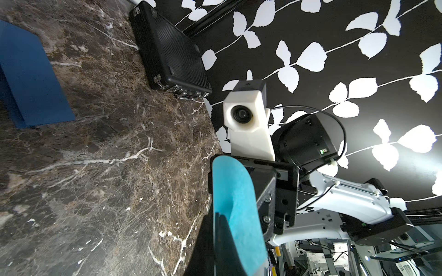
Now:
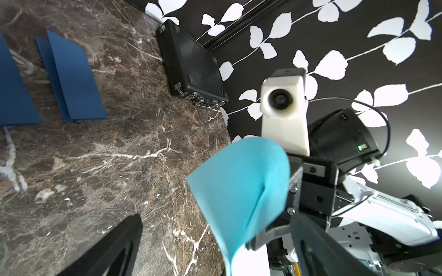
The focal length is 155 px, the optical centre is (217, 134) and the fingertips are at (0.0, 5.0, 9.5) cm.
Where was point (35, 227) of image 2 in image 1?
out of view
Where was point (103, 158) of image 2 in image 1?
[74, 166]
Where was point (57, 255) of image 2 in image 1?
out of view
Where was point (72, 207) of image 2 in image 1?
[38, 229]
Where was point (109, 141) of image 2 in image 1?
[80, 146]
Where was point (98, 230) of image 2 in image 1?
[74, 248]
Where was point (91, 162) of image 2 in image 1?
[59, 173]
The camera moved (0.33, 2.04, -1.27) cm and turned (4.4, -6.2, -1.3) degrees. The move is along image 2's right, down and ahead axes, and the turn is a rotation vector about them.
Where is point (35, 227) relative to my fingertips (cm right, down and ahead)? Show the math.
Match in image 1: out of view, so can't triangulate
Estimated depth ≈ 16.8 cm
Right of the camera ≈ -19.7 cm
Down from the camera ≈ 9.6 cm
From the fingertips = (right, down, depth) - fingertips = (-19.7, 9.6, 16.8) - (0.0, 5.0, 9.5) = (-19.7, 4.6, 7.3) cm
If I closed now, would that point be between the fingertips? no
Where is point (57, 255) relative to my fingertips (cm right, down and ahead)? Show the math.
Match in image 1: out of view, so can't triangulate
Estimated depth ≈ 17.5 cm
Right of the camera ≈ -18.1 cm
Down from the camera ≈ 12.9 cm
From the fingertips = (right, down, depth) - fingertips = (-18.1, 12.9, 17.5) - (0.0, 5.0, 9.5) = (-18.1, 7.9, 8.0) cm
If I closed now, would that point be between the fingertips? no
